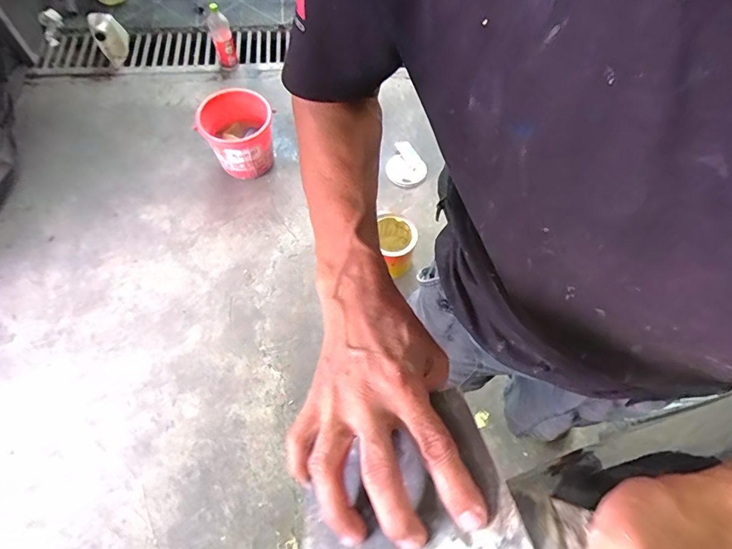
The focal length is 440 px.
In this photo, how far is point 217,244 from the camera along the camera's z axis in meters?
1.486

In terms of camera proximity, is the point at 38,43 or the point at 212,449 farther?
the point at 38,43

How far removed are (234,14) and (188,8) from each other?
1.111ft

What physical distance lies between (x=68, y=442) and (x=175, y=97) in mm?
1342

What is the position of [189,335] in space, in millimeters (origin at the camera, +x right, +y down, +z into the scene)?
(-532, 185, 1342)

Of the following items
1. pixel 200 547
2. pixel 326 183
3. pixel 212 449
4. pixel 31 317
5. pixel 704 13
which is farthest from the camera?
pixel 31 317

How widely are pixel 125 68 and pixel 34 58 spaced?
326mm

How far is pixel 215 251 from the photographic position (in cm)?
147.3

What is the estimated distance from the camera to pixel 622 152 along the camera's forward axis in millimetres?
214

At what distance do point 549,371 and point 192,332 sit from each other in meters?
1.158

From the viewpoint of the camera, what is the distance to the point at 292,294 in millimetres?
1393

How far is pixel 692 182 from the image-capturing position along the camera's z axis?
0.671ft

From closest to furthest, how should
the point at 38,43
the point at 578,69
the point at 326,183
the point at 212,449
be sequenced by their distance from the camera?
the point at 578,69, the point at 326,183, the point at 212,449, the point at 38,43

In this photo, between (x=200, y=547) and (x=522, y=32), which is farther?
(x=200, y=547)

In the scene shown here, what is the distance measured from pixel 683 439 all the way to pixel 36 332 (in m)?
1.691

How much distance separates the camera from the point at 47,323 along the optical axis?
1.351 metres

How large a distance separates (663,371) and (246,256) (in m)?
1.294

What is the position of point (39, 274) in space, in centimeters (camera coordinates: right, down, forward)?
(-101.8, 0.1, 139.6)

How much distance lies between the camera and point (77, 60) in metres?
1.963

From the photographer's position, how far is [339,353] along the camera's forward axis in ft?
0.994

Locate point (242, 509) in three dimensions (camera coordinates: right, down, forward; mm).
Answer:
(-314, 603, 1130)

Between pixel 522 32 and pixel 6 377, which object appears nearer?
pixel 522 32

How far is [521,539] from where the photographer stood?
0.237 meters
